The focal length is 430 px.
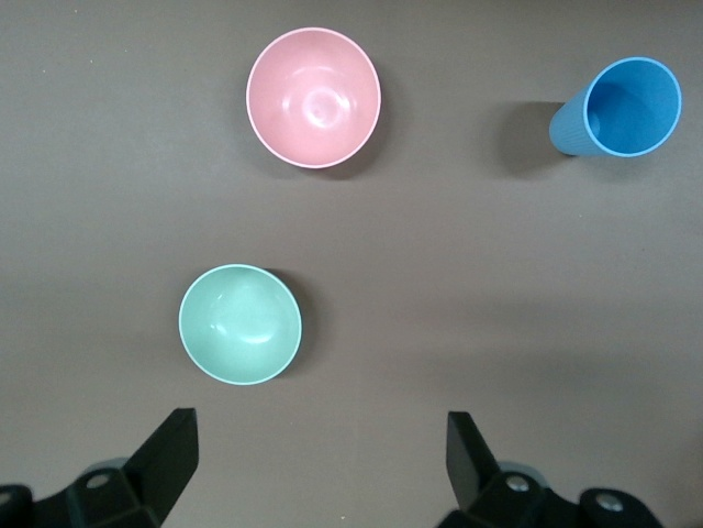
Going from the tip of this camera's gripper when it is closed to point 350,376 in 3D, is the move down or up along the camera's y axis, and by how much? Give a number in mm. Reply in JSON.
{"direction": "down", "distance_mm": 76}

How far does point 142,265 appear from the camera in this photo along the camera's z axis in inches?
20.15

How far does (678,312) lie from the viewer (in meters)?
0.49

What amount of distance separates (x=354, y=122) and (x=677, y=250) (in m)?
0.40

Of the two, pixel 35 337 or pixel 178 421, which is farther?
pixel 35 337

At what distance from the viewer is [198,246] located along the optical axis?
506 millimetres

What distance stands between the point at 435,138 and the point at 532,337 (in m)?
0.26

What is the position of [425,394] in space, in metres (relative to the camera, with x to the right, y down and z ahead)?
(0.087, 0.157, 0.519)

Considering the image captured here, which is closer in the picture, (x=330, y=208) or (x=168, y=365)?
(x=330, y=208)

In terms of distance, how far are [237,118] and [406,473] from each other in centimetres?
47.8

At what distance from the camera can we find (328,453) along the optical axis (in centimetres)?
53.6

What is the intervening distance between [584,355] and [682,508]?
0.778 ft

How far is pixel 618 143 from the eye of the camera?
430 mm

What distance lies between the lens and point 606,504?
0.09 meters

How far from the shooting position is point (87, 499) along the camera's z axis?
0.10 metres

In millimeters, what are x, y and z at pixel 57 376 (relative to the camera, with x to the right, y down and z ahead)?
(-378, 141, 536)

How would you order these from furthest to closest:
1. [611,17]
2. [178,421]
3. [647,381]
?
1. [647,381]
2. [611,17]
3. [178,421]

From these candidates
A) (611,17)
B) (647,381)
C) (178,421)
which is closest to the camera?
(178,421)

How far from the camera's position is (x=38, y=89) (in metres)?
0.49

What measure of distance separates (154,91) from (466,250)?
0.40 meters

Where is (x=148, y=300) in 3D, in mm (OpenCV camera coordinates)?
(-251, 43, 518)

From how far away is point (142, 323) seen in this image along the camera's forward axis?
1.713 feet

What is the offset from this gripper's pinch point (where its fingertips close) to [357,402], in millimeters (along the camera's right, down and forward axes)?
(15, 108, 361)

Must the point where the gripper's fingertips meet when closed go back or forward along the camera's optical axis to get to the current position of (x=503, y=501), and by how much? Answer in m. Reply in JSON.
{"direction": "back", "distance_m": 0.066}

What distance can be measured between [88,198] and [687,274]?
708 mm

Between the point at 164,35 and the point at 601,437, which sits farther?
the point at 601,437

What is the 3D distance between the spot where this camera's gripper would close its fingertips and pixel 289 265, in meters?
0.35
